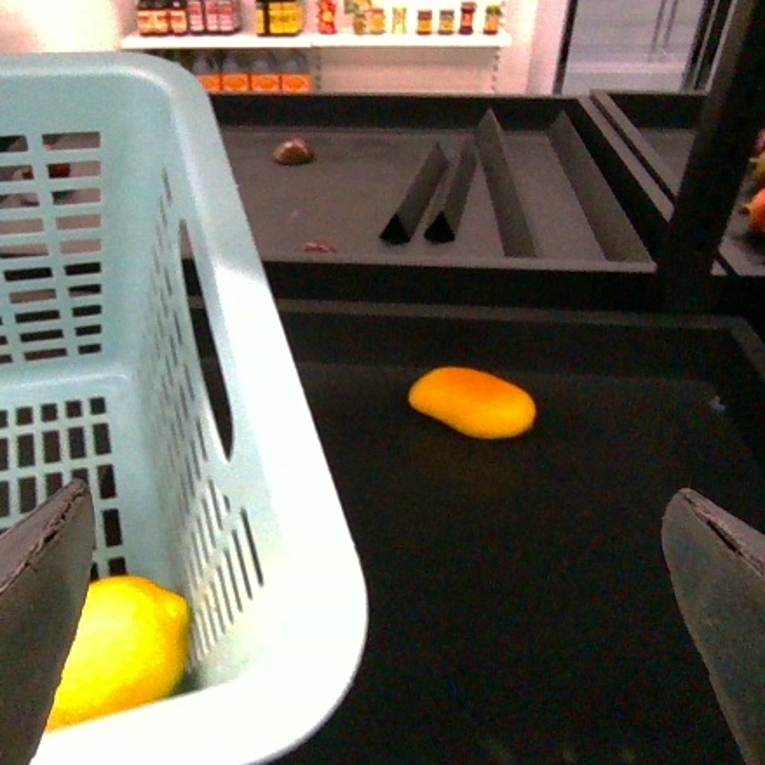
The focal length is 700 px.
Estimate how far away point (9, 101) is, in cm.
30.3
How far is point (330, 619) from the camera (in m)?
0.161
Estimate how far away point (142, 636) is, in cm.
28.0
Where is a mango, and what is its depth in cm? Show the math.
Pixel: (473, 403)
Edges: (417, 378), (533, 428)
Size in the image = sqrt((533 - 417)^2 + (428 - 378)^2) = 126 px
True size: about 12.1 cm
Depth = focal length * true size / size in the image = 700 * 12.1 / 126 = 67.2 cm
